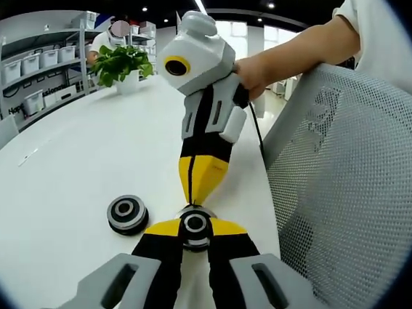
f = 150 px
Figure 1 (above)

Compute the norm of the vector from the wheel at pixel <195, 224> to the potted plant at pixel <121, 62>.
approx. 31.6 inches

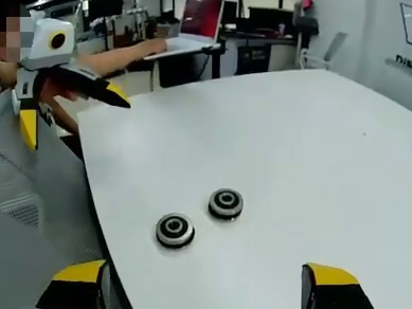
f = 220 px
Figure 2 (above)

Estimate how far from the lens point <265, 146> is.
approx. 15.5 inches

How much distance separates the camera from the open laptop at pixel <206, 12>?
approx. 26.7 inches

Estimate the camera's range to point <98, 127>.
approx. 17.8 inches

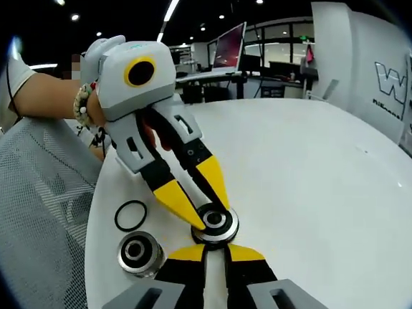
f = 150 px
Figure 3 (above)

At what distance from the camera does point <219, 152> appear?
approx. 9.6 inches

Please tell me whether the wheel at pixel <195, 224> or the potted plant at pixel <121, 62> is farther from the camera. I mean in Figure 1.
the potted plant

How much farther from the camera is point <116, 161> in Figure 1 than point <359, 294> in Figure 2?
6.2 inches

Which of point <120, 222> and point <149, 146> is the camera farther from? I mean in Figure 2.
point <149, 146>

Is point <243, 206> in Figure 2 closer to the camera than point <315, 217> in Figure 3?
nope

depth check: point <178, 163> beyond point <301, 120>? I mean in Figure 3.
nope

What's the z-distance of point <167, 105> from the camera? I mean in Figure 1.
approx. 19.0 inches

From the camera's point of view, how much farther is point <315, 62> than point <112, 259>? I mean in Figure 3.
approx. 51.9 inches

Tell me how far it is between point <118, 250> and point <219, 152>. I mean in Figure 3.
approx. 7.7 inches

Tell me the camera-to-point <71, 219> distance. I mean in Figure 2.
approx. 9.5 inches

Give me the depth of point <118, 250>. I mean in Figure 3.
approx. 3.9 inches

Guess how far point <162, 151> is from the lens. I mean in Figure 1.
approx. 9.9 inches

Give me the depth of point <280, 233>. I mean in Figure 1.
approx. 5.6 inches

